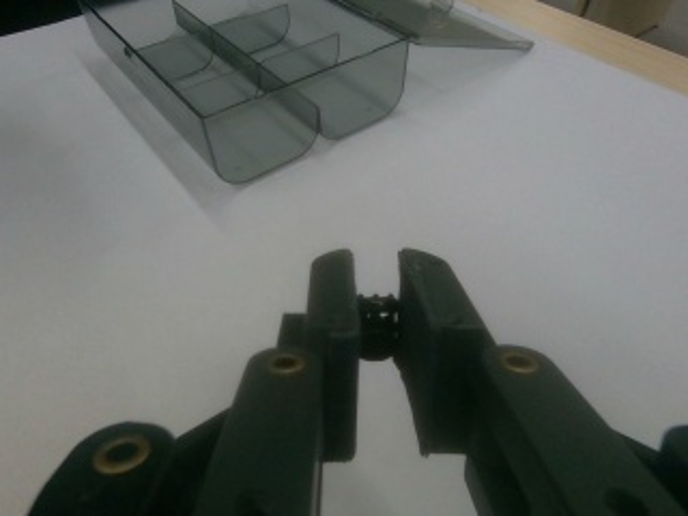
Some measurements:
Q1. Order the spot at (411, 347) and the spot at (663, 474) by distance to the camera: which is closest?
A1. the spot at (663, 474)

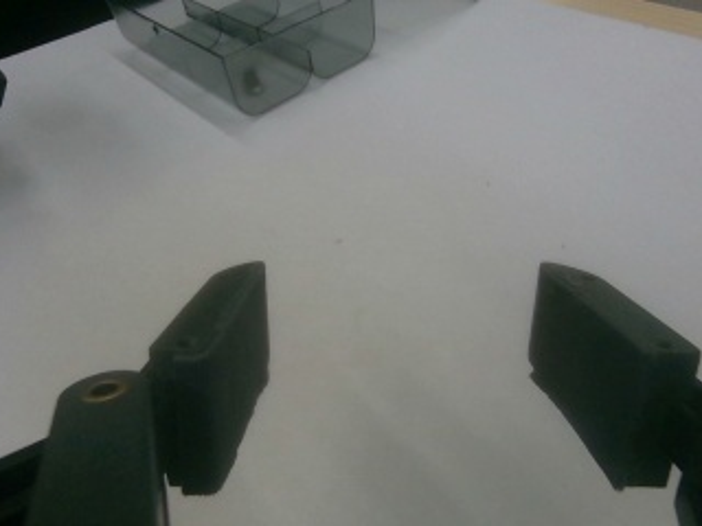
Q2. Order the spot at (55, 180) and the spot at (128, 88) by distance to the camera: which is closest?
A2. the spot at (55, 180)

